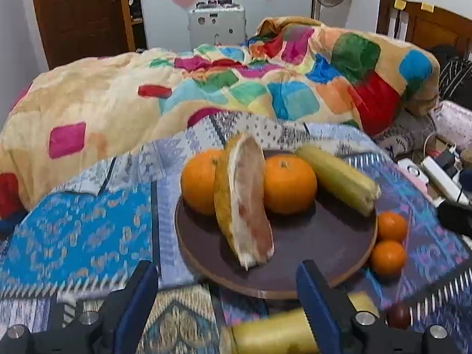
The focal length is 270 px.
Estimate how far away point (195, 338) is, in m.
0.182
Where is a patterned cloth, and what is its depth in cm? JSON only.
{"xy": [20, 274], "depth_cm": 22.2}
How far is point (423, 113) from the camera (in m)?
0.620
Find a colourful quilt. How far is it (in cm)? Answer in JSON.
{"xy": [85, 111], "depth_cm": 51.9}
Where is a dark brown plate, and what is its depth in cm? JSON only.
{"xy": [332, 235], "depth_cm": 23.6}
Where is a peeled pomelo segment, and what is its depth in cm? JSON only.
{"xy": [240, 209], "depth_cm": 20.3}
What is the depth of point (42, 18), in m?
1.600
